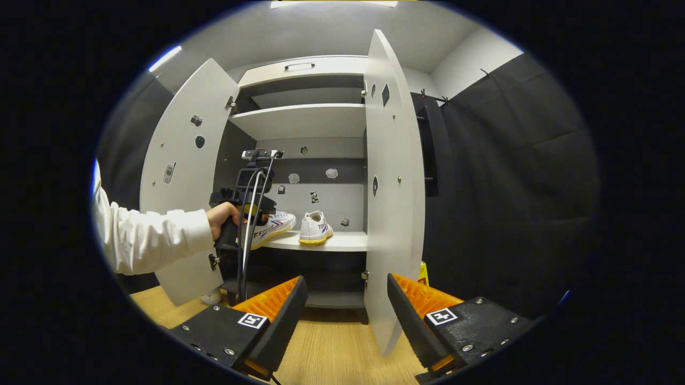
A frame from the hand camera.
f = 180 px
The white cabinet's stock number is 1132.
<question>Which is closer: the point at (431, 97), the point at (339, 299)?</question>
<answer>the point at (339, 299)</answer>
<question>How far from the camera would you say the point at (457, 233) is? (Unit: inches) Roughly is fine.</question>
<answer>32 in</answer>
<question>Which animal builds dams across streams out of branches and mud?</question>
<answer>The beaver</answer>
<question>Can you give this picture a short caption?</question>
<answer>Reaching into an open white cabinet</answer>
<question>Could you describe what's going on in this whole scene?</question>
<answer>A tall white cabinet stands with its doors open, and a pair of white shoes sits on one of its shelves. On the left, an arm in a white sleeve holds a dark device up near the shoes. Two open gripper jaws with orange inner faces are in the foreground, and dark curtains hang at the sides.</answer>
<question>Identify whichever of the point at (465, 168) and the point at (364, 227) lies farther from the camera.</question>
<answer>the point at (465, 168)</answer>
<question>Say the depth of the shelf located at (348, 241). (Unit: inches) Roughly is fine.</question>
<answer>19 in</answer>
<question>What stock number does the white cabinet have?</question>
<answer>The white cabinet's stock number is 1132.</answer>
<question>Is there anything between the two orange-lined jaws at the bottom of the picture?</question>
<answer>No, the jaws are open and nothing is held between them.</answer>
